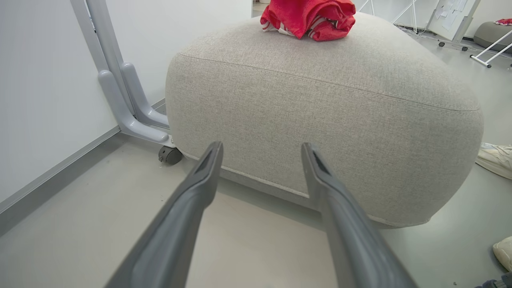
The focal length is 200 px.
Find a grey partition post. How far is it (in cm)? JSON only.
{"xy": [127, 104], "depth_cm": 53.9}
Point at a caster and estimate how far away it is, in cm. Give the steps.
Position in the image: (169, 155)
Endpoints: (158, 154), (181, 158)
Size in the image = √((181 - 158)² + (158 - 154)²) = 23 px
Physical size ≈ 6.2 cm
Distance from the camera = focal length × physical size / size in the image = 200 × 6.2 / 23 = 53.9 cm
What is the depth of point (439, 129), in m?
0.24
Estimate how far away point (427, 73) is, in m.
0.27
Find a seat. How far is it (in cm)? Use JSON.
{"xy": [320, 104], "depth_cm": 27.1}
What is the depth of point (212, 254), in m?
0.36
